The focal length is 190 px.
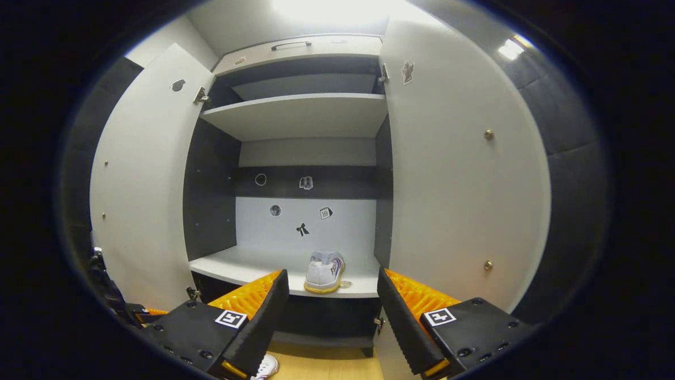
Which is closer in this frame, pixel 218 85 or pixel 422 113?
pixel 422 113

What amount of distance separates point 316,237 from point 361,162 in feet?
1.077

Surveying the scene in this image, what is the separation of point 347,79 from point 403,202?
45.7cm

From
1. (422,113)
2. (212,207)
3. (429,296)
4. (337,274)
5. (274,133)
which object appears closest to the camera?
(429,296)

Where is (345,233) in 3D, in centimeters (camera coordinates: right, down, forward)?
(2.6, 16.6, 59.8)

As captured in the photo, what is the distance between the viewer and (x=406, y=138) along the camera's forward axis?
0.261 metres

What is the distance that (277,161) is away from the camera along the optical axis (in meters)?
0.620

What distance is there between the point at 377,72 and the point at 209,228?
70.8cm

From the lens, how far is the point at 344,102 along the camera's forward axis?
37.5 cm

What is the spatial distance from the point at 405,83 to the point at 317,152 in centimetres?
43.5

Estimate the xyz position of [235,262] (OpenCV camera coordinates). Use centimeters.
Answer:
(-28.4, 22.8, 41.0)

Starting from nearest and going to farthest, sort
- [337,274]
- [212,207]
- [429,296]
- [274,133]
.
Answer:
1. [429,296]
2. [337,274]
3. [212,207]
4. [274,133]

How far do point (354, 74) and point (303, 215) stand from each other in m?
0.541

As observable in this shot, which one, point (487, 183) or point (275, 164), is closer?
point (487, 183)

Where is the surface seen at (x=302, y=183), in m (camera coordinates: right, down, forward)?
(-0.119, -0.026, 0.614)

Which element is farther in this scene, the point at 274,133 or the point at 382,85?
the point at 274,133

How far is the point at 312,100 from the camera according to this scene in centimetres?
36.4

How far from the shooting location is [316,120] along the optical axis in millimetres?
475

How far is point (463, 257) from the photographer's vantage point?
116 millimetres

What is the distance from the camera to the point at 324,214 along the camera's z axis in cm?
60.4

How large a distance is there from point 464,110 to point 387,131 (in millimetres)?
307

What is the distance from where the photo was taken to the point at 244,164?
616 millimetres

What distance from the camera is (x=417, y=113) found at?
0.207m
